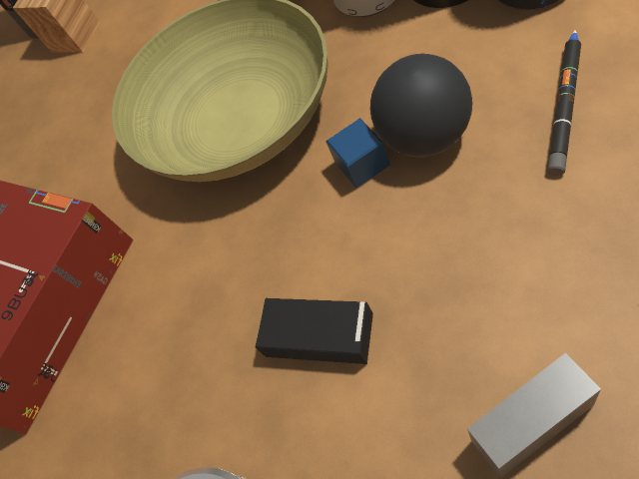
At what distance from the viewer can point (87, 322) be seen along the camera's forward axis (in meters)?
0.49

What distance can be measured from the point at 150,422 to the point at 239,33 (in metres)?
0.35

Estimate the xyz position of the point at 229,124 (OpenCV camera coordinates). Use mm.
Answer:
(-80, -102, 542)

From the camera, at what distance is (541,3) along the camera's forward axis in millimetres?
502

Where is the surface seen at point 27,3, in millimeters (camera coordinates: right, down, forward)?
(-294, -238, 618)

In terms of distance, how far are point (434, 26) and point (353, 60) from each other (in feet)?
0.25

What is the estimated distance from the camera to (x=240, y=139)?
530 millimetres

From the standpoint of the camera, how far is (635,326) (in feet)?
1.23

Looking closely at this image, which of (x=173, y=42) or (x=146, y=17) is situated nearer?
(x=173, y=42)

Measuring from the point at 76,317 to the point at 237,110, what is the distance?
0.730ft

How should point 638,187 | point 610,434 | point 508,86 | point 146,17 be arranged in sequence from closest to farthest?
point 610,434
point 638,187
point 508,86
point 146,17

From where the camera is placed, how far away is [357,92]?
0.52 metres

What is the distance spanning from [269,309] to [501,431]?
0.560 feet

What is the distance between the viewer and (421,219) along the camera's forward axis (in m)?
0.45

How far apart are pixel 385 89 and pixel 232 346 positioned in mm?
213

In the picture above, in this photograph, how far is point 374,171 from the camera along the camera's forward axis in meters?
0.47

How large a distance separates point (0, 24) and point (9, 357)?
0.48 metres

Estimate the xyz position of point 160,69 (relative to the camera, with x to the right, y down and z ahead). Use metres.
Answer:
(-0.146, -0.156, 0.564)

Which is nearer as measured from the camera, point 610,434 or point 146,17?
point 610,434

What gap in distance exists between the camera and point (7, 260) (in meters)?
0.46

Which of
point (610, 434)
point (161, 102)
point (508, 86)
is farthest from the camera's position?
point (161, 102)

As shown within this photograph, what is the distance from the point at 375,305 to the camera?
427 millimetres
